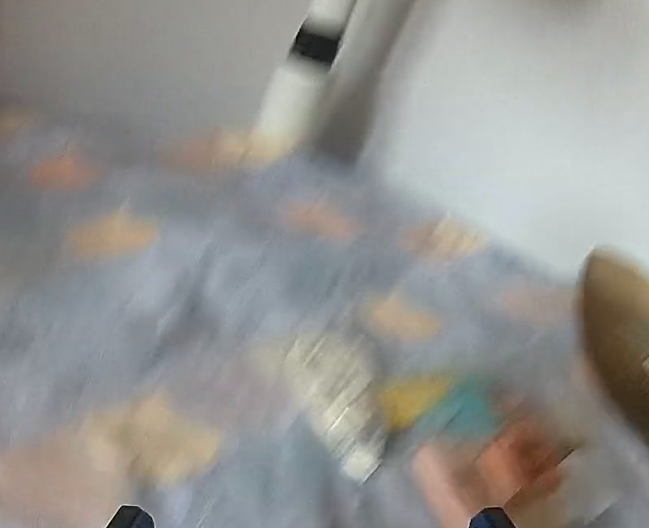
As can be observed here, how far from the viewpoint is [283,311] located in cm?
27.1

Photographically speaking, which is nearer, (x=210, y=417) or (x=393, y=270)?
(x=210, y=417)

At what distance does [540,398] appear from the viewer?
0.978ft

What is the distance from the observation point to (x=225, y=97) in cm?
41.0

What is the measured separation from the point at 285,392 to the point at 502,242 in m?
0.34

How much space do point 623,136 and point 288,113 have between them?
0.33 m

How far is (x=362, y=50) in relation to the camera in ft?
1.30

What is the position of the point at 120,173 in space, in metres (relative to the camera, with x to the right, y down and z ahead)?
(-0.139, -0.068, 0.324)

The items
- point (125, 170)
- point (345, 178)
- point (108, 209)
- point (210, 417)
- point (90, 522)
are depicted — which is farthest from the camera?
point (345, 178)

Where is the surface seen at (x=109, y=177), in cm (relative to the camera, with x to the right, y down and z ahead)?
(-14.5, -6.5, 31.9)

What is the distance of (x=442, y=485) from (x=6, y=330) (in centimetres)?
21.2

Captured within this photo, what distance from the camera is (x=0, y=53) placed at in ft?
1.20

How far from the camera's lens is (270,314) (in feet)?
0.87

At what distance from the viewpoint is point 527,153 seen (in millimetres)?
441

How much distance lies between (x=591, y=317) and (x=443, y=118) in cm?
21.4

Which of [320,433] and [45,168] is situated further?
[45,168]

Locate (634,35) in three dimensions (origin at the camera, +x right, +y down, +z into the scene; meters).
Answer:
(0.284, -0.234, 0.366)

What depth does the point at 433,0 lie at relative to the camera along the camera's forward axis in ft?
1.22

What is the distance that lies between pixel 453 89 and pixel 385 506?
0.35 metres

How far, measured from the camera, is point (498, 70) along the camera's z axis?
0.40 meters

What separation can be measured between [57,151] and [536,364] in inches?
14.85

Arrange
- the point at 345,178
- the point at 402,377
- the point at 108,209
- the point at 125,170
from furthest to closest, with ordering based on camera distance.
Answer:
the point at 345,178 → the point at 125,170 → the point at 108,209 → the point at 402,377
